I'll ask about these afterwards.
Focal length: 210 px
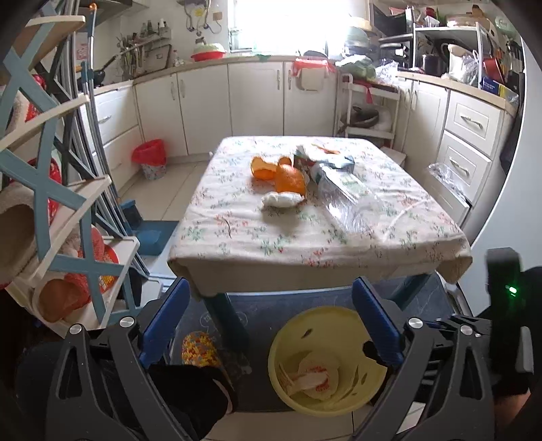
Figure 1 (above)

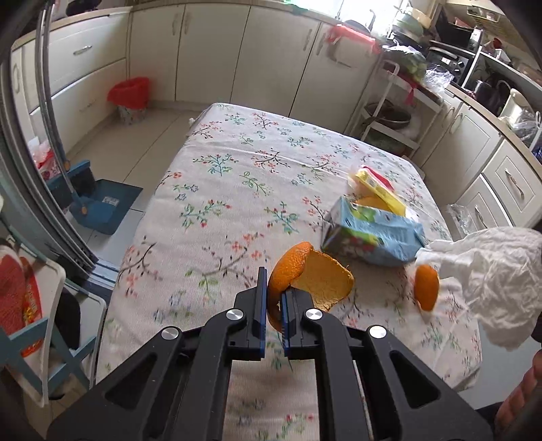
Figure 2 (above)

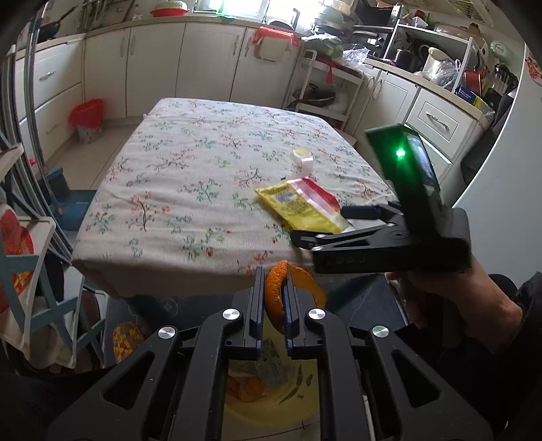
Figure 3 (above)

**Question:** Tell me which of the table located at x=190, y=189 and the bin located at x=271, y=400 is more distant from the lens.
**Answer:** The bin is the farther one.

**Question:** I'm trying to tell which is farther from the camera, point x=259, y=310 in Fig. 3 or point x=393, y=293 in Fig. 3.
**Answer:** Point x=393, y=293 in Fig. 3 is further away.

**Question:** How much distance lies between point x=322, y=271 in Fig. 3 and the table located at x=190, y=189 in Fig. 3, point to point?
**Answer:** Straight line: 17.8 centimeters.

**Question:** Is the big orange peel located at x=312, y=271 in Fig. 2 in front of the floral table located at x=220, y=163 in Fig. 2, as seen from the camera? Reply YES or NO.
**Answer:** YES

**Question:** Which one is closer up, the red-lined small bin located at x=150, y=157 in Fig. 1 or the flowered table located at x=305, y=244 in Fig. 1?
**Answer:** Pretty sure it's the flowered table.

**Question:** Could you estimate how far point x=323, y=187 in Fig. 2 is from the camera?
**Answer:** Point x=323, y=187 in Fig. 2 sits about 27.9 centimeters away.

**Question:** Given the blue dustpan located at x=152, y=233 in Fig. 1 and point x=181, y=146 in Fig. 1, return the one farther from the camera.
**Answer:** Point x=181, y=146 in Fig. 1 lies farther out.

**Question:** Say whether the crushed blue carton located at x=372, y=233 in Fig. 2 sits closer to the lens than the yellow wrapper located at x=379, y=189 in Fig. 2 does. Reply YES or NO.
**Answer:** YES

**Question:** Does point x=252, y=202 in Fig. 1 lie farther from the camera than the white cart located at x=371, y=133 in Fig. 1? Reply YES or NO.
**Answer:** NO

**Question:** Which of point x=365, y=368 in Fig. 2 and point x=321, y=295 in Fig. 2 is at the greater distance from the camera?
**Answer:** The more distant is point x=321, y=295 in Fig. 2.

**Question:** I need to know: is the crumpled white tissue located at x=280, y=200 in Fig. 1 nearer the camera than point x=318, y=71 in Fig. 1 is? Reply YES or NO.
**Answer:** YES

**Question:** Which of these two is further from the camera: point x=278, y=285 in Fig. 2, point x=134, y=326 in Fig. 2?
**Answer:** That would be point x=134, y=326 in Fig. 2.

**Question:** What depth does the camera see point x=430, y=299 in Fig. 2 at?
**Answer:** The depth is 18.3 centimeters.

